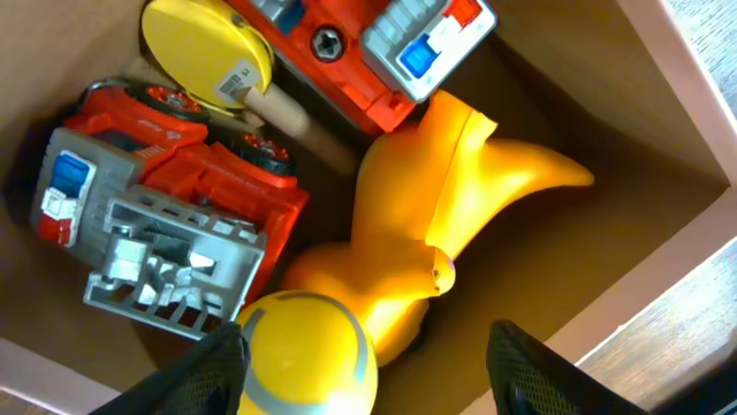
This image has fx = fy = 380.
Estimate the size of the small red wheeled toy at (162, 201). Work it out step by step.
Physical size ≈ 7.9 cm
Edge pixels: (109, 310), (207, 112)
Apparent size = √((207 - 109)² + (310 - 112)²) = 221 px
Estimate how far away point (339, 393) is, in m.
0.113
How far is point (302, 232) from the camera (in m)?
0.196
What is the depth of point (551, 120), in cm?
18.7
